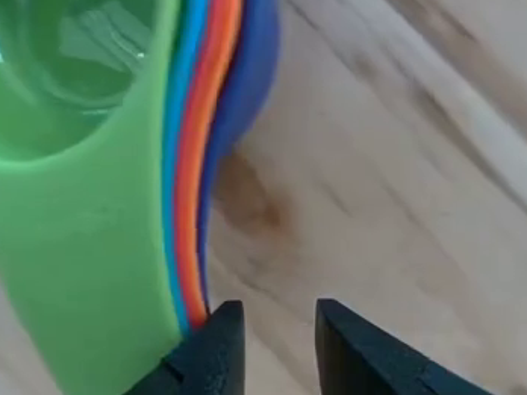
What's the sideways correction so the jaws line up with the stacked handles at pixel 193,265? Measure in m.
0.019 left
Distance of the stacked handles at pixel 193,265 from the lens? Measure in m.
0.097
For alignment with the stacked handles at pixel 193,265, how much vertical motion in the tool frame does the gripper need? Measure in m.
0.016 up
